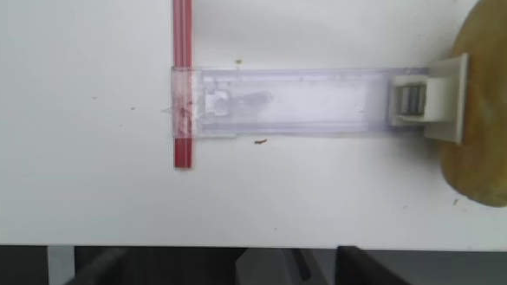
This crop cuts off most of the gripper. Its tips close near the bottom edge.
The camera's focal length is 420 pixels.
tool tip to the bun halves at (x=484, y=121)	12.5 centimetres.
